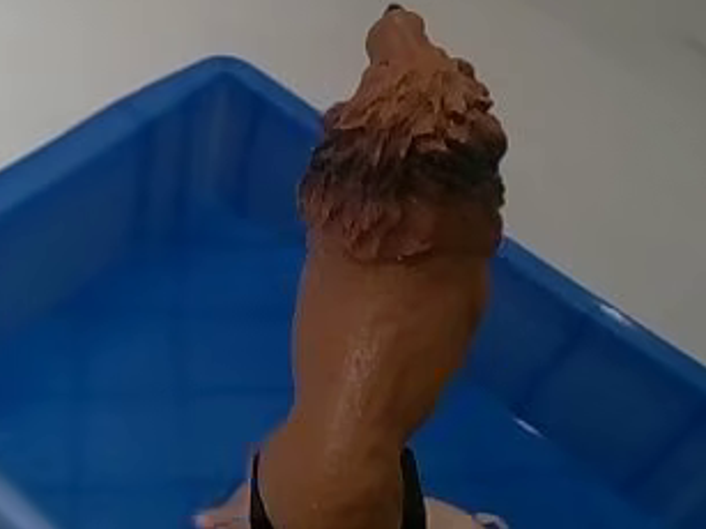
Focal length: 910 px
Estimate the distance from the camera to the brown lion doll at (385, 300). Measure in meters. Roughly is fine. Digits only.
0.16
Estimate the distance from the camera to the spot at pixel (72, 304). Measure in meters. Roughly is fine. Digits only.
0.33
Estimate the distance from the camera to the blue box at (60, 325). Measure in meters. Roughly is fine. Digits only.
0.32
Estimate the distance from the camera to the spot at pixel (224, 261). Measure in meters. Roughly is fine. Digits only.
0.36
